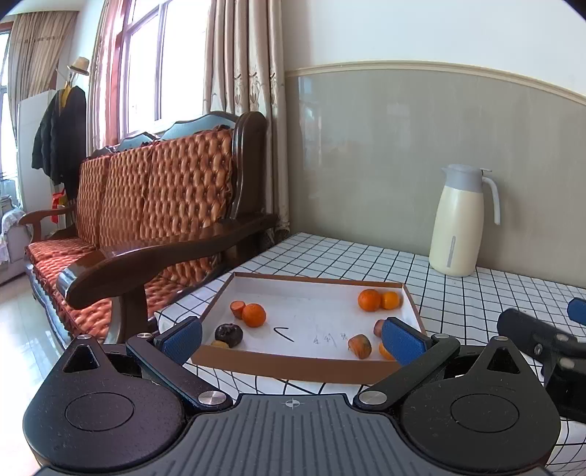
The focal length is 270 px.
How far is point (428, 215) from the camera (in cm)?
71.6
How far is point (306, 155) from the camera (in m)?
0.85
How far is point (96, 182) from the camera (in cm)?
128.6
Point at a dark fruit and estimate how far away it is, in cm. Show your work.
Position in the image: (226, 333)
Opposite edges: (217, 327), (241, 340)
Apparent size = sqrt((241 - 217)^2 + (340 - 327)^2) = 27 px
Actual size ≈ 4.0 cm
Depth = focal length * actual size / apparent size = 270 * 4.0 / 27 = 40.0 cm
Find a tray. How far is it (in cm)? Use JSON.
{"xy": [314, 316], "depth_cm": 46.7}
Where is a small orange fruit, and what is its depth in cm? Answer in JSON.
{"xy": [369, 300], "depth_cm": 46.8}
